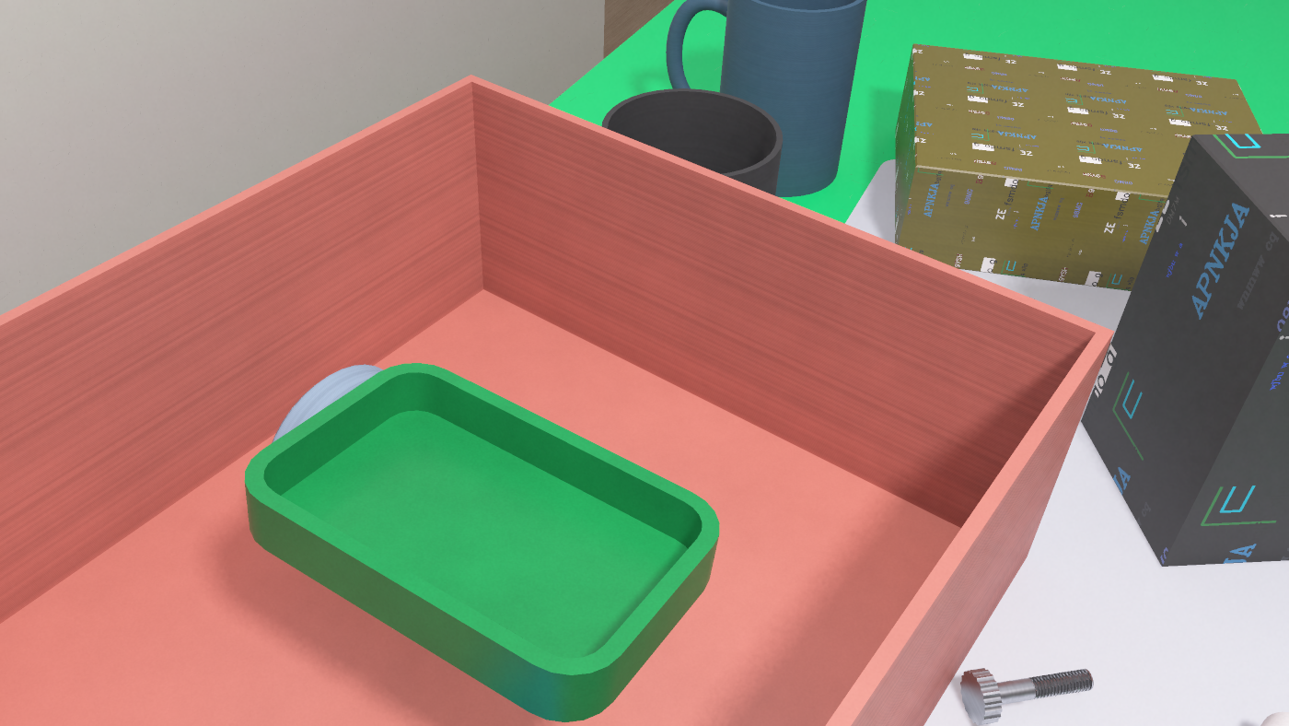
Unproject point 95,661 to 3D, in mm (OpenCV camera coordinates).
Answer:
(-199, 108, 423)

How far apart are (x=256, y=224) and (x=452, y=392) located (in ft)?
0.394

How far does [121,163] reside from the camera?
0.739 m

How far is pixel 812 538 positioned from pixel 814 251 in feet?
0.390

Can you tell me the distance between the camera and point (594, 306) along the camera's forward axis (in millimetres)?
558

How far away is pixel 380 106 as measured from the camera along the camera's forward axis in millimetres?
974

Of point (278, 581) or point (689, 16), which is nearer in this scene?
point (278, 581)

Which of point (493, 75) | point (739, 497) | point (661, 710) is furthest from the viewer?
point (493, 75)

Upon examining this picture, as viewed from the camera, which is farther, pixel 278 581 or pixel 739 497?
pixel 739 497

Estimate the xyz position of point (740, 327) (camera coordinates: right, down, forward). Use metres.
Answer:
(0.042, -0.015, 0.507)

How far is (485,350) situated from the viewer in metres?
0.566

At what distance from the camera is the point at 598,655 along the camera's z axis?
1.029 feet

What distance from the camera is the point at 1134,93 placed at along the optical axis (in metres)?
0.681

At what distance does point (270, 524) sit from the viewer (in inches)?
13.69

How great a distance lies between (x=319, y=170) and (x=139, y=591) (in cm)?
17.9

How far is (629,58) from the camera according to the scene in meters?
0.825

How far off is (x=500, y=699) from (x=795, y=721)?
10.6 cm
